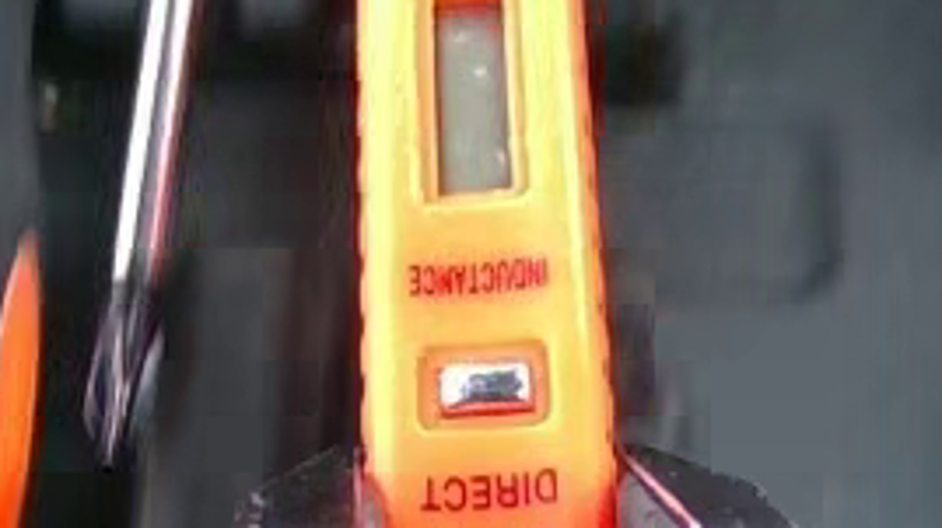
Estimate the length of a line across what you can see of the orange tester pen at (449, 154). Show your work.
Real size ≈ 1.7 cm
Edges: (363, 158), (591, 149)
Size in the image = √((591 - 363)² + (158 - 149)²) = 228 px
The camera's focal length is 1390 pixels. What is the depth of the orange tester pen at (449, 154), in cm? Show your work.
Depth = focal length × real size / size in the image = 1390 × 1.7 / 228 = 10.4 cm
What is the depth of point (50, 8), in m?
0.122
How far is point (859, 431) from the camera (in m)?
0.120
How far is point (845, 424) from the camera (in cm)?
12.0
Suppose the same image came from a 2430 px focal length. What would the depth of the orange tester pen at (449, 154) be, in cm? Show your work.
Depth = focal length × real size / size in the image = 2430 × 1.7 / 228 = 18.1 cm
